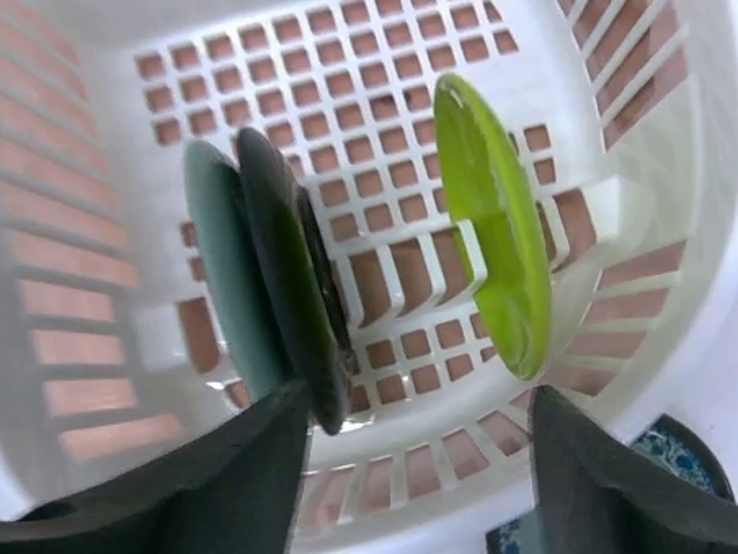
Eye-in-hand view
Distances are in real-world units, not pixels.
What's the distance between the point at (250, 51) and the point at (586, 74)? In the real scene, the point at (250, 51) and the point at (586, 74) are separated by 0.209 m, point to point.
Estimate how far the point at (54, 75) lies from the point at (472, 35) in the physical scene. The straight-line distance between the point at (472, 35) and the point at (54, 75) is 0.243 m.
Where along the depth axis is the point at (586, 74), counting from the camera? The camera is separated from the point at (586, 74) by 0.378 m.
